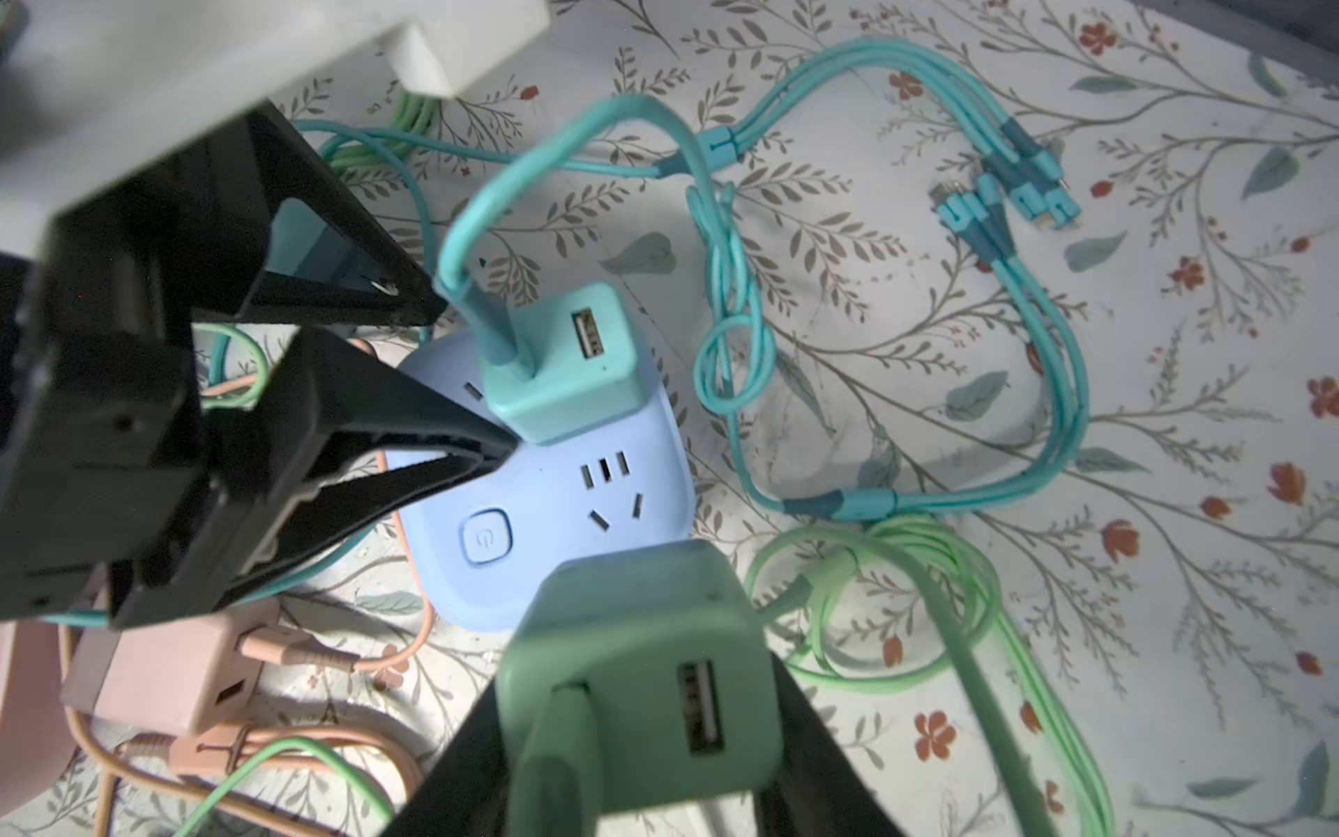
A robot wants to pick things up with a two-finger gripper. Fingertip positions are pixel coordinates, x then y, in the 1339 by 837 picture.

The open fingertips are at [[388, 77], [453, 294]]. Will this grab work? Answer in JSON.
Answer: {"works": false, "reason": "finger_hits_object"}

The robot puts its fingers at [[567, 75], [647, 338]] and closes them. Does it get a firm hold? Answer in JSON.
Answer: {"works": true}

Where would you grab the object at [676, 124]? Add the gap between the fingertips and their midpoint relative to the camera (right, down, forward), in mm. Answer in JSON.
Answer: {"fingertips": [[561, 107], [641, 319]], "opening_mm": 51, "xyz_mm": [-10, -41, 105]}

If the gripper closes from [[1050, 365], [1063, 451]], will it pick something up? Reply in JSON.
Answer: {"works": false, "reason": "finger_hits_object"}

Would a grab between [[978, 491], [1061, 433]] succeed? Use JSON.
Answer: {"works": false, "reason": "too_narrow"}

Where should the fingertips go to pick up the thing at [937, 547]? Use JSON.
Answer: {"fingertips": [[1016, 397], [1096, 419]]}

